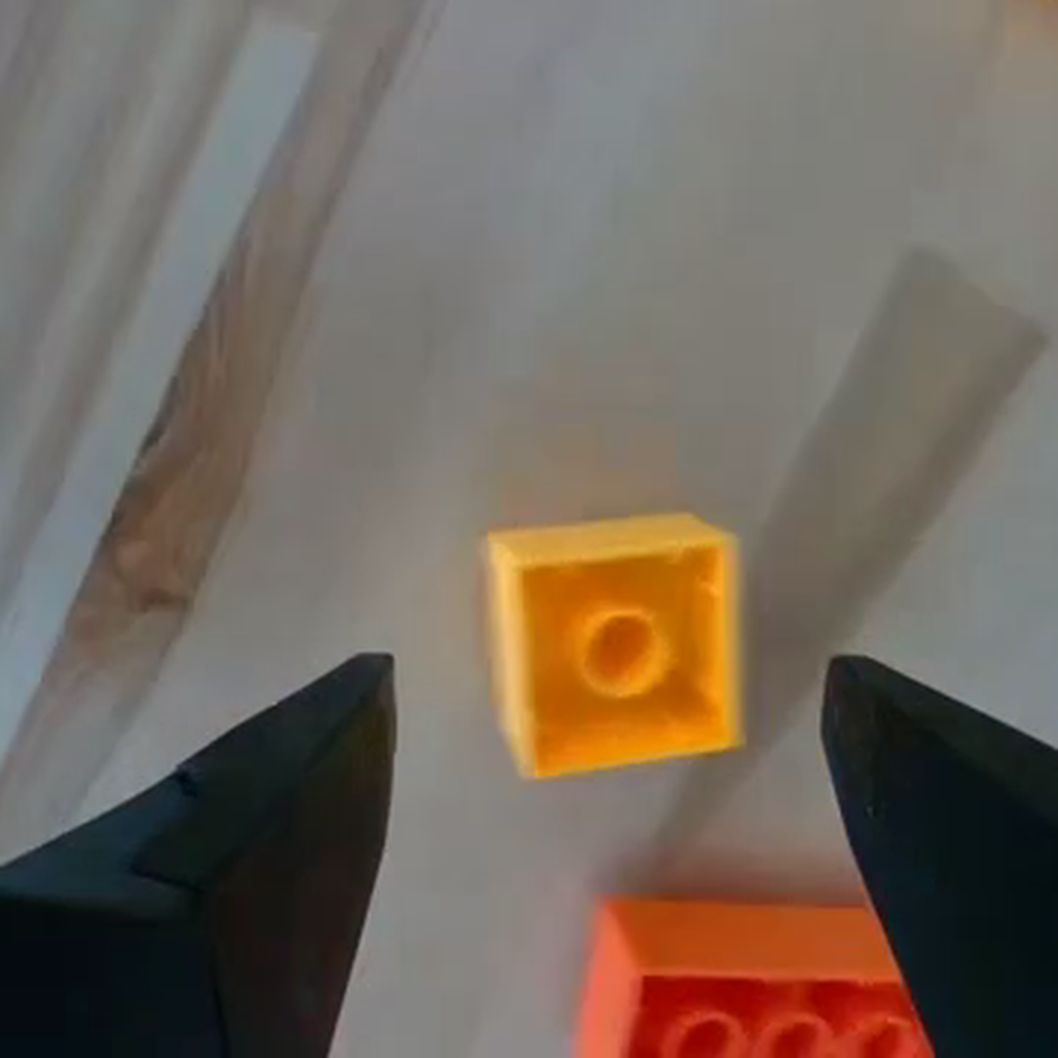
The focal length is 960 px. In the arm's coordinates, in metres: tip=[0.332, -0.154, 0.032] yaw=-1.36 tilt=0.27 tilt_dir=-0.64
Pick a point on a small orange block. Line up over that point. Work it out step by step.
Small orange block: pixel (609, 589)
Where the gripper would land: (577, 644)
Gap right in the image ≈ 0.006 m
Gap up in the image ≈ 0.008 m
Image right, in the arm's axes = (cos(yaw), sin(yaw)) = (cos(-1.36), sin(-1.36)) = (0.209, -0.978)
Image up, in the arm's axes = (-sin(yaw), cos(yaw)) = (0.978, 0.209)
Move = gap right · image right + gap up · image up = 0.006 · (0.209, -0.978) + 0.008 · (0.978, 0.209) = (0.009, -0.004) m
Goal = tip + move = (0.332, -0.154) + (0.009, -0.004) = (0.341, -0.158) m
Length of the move = √(0.009² + (-0.004)²) = 0.010 m
Already lined up (within 0.02 m)? 0.010 < 0.02, so yes
